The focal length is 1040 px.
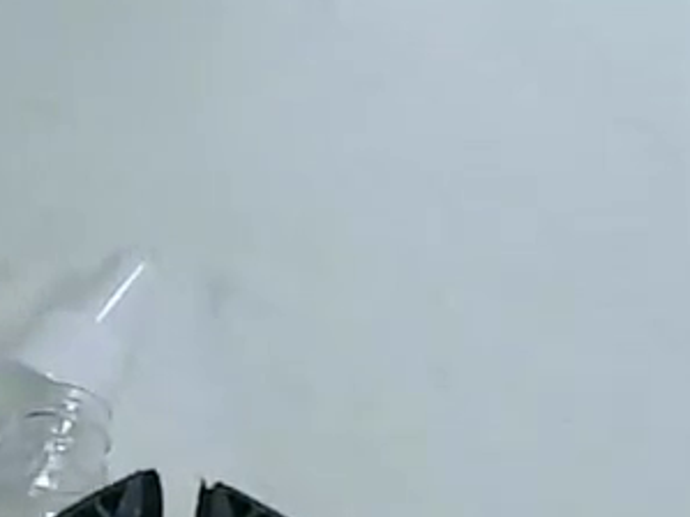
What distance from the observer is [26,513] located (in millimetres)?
192

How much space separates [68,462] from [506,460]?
9.6 cm

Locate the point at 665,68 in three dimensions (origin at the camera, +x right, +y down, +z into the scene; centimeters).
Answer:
(9.6, -5.7, 33.8)

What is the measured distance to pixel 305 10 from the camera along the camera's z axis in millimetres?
311

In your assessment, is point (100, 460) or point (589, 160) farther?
point (589, 160)

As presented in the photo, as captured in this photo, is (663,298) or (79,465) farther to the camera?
(663,298)

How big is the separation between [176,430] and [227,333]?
28mm

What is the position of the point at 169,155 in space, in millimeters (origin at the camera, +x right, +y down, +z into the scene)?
(-44, -26, 260)

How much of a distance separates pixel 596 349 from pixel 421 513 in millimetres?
68

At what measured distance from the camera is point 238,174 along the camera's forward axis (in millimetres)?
262

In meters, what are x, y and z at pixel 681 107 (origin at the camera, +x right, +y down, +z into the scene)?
(0.099, -0.044, 0.328)

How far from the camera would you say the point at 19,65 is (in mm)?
266

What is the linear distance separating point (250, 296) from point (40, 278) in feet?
0.16

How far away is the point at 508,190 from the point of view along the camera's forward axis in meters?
0.29

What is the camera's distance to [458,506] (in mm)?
221

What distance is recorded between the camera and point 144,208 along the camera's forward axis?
24.7 cm

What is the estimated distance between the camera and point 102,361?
217 millimetres

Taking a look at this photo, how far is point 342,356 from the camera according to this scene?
0.24 meters

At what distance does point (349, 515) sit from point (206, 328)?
5.3cm

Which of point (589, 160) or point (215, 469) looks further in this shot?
point (589, 160)

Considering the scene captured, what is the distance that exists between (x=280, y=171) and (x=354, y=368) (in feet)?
0.20
